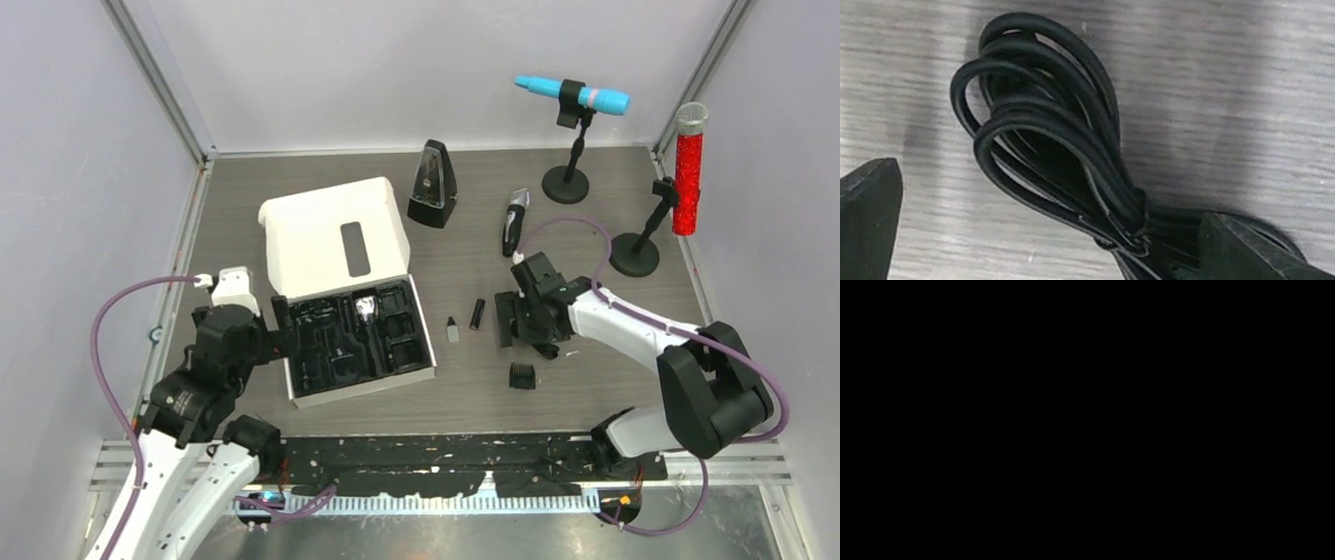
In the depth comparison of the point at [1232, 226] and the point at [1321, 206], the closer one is the point at [1232, 226].
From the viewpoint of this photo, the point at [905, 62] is 14 cm away.
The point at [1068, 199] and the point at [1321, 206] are 6 cm apart.
